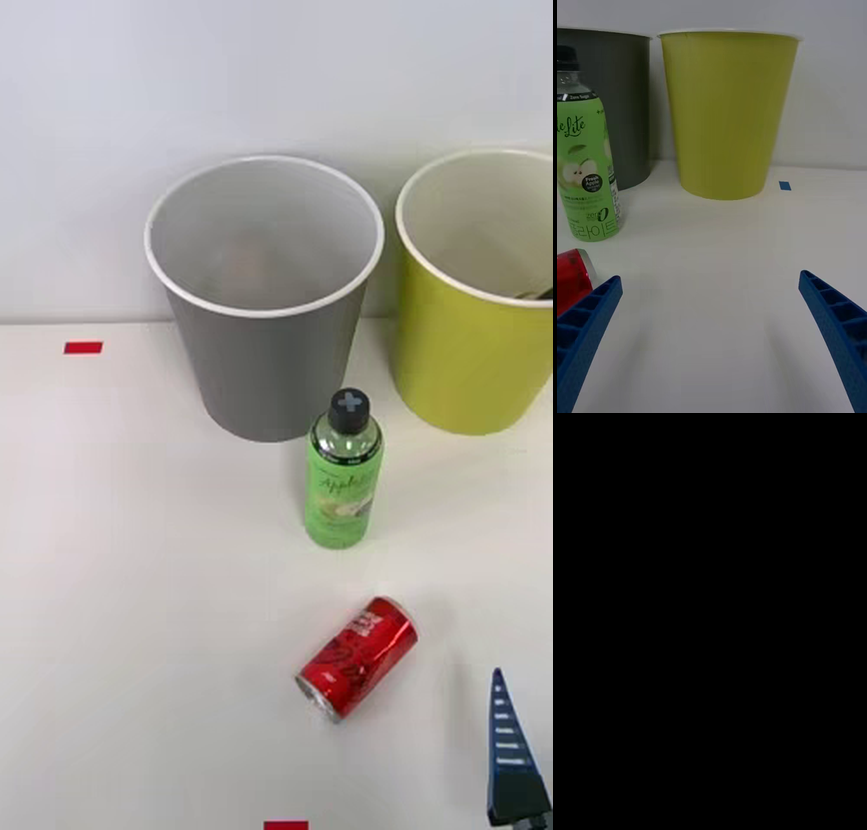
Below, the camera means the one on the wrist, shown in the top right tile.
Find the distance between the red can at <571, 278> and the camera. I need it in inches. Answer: about 7.8 inches
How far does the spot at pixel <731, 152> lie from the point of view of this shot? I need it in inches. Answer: about 14.4 inches
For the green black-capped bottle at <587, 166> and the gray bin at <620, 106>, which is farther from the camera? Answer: the gray bin
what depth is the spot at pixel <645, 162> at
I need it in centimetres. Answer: about 45.9 centimetres
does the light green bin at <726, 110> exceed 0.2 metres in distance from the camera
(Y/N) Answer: Y
